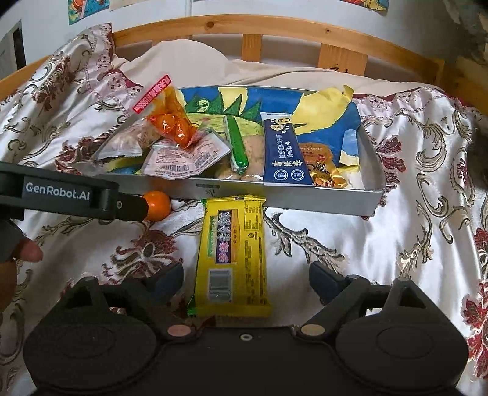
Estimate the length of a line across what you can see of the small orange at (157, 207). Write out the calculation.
True size ≈ 3.2 cm
Opposite edges: (155, 190), (159, 221)
Size in the image = √((159 − 155)² + (221 − 190)²) = 31 px
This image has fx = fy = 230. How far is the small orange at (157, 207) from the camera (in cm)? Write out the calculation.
Depth = focal length × true size ÷ size in the image = 230 × 3.2 ÷ 31 = 23.7 cm
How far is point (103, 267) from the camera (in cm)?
16.9
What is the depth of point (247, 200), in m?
0.207
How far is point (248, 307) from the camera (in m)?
0.143
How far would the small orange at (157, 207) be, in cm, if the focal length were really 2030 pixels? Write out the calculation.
Depth = focal length × true size ÷ size in the image = 2030 × 3.2 ÷ 31 = 209.5 cm
